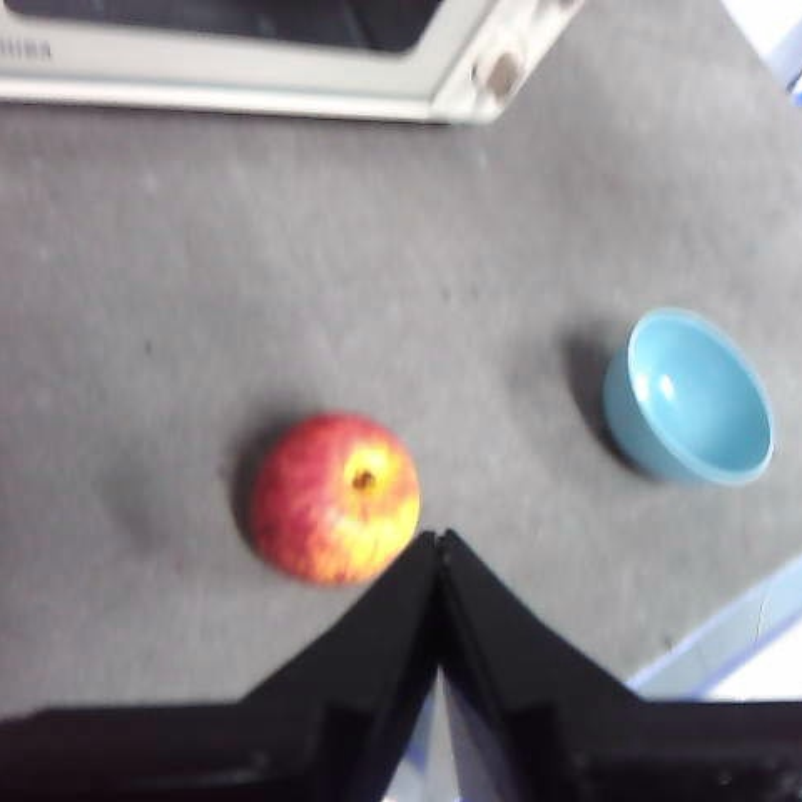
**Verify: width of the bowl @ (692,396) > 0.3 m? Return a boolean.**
False

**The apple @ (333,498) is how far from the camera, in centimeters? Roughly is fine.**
34 cm.

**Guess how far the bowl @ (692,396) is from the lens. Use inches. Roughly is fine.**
21 in.

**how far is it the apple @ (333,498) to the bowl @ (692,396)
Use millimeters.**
299 mm.

